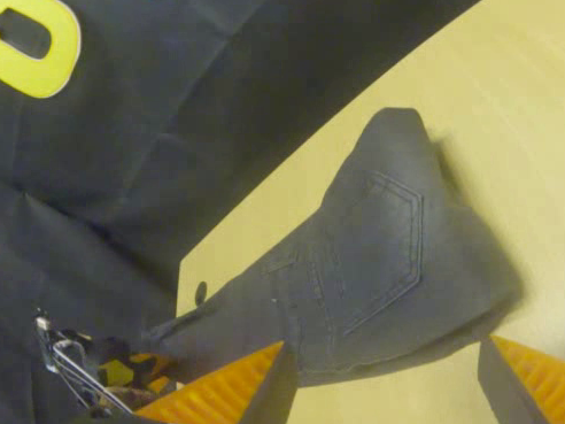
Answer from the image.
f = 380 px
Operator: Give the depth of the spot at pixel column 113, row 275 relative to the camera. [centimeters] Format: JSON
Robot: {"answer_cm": 126.9}
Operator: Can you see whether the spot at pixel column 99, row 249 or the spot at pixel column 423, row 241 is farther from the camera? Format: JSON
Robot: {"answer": "spot at pixel column 99, row 249"}
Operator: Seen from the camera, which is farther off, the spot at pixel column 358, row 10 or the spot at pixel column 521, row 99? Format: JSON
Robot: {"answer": "spot at pixel column 358, row 10"}
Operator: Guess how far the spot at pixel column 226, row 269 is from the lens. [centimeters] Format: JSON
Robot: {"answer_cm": 63.7}
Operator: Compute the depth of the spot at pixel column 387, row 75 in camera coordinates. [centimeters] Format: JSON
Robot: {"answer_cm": 47.2}
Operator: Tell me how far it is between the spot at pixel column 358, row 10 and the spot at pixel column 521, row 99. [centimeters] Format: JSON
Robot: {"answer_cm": 37.3}
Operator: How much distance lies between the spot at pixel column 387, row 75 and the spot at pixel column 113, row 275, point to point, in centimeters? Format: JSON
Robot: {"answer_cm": 122.4}
